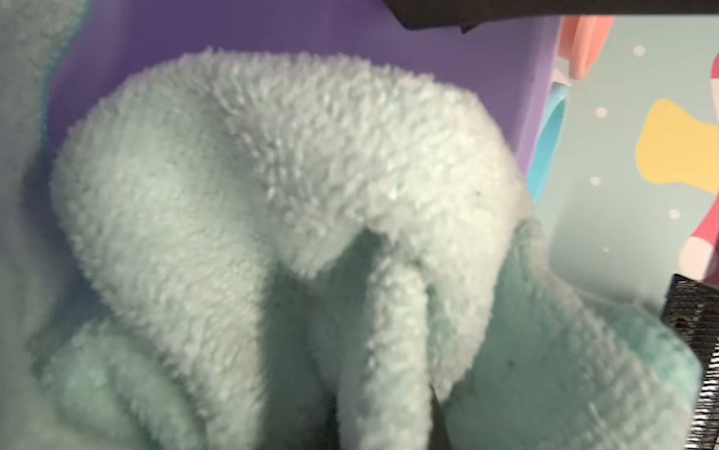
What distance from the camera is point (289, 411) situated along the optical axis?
81 mm

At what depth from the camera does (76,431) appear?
0.077 m

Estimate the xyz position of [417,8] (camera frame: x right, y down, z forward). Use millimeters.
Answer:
(14, -48, 109)

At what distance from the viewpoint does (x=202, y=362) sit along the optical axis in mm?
76

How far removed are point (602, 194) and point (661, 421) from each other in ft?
2.105

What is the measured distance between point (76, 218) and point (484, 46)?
9.6 centimetres

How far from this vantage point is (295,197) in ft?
0.230

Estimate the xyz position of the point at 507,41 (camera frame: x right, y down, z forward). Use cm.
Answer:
(3.8, -4.4, 11.8)

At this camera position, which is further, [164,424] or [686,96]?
[686,96]

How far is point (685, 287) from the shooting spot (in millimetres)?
442

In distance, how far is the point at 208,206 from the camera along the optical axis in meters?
0.074

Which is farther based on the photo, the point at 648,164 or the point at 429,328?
the point at 648,164

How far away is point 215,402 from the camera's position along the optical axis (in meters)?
0.077

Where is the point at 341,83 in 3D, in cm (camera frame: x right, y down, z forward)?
(-0.2, -1.9, 6.7)

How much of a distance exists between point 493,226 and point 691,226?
26.31 inches

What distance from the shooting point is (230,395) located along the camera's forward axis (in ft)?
0.256

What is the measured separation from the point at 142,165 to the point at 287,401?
0.132ft

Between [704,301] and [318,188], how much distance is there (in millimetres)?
485

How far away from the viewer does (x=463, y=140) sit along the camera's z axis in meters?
0.070

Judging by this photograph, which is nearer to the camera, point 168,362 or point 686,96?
point 168,362

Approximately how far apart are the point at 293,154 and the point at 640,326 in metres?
0.061
